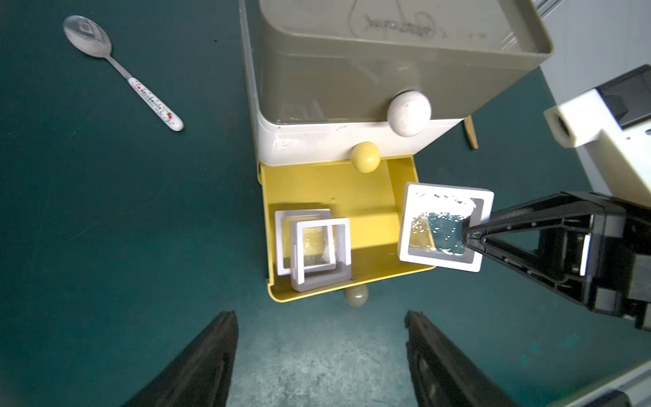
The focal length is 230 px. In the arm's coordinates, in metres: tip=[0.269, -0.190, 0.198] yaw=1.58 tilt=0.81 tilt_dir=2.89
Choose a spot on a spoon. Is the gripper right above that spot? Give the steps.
Spoon: pixel (86, 36)
Spot straight below the gripper: (287, 298)
Offset right in the picture ≈ -0.246 m
Offset up in the picture ≈ 0.276 m
Picture right, in the arm's axes = (cos(yaw), sin(yaw)) = (cos(1.58), sin(1.58)) = (-0.009, 1.000)
Picture up, in the arm's axes = (-sin(yaw), cos(yaw)) = (-1.000, -0.009)
Move = offset right × picture right + offset up × picture up = -0.246 × (-0.009, 1.000) + 0.276 × (-1.000, -0.009) = (-0.274, -0.248) m
Target = tip + move = (0.269, -0.190) + (-0.274, -0.248) = (-0.005, -0.438) m
Length of the move = √((-0.274)² + (-0.248)²) = 0.370 m
Lined up (within 0.02 m)? 0.370 ≥ 0.02, so no
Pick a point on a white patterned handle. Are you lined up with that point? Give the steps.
White patterned handle: pixel (168, 116)
Spot straight below the gripper: (287, 298)
Offset right in the picture ≈ -0.147 m
Offset up in the picture ≈ 0.193 m
Picture right, in the arm's axes = (cos(yaw), sin(yaw)) = (cos(1.58), sin(1.58)) = (-0.009, 1.000)
Picture up, in the arm's axes = (-sin(yaw), cos(yaw)) = (-1.000, -0.009)
Move = offset right × picture right + offset up × picture up = -0.147 × (-0.009, 1.000) + 0.193 × (-1.000, -0.009) = (-0.192, -0.149) m
Target = tip + move = (0.269, -0.190) + (-0.192, -0.149) = (0.077, -0.339) m
Length of the move = √((-0.192)² + (-0.149)²) = 0.243 m
Lined up (within 0.02 m)? 0.243 ≥ 0.02, so no
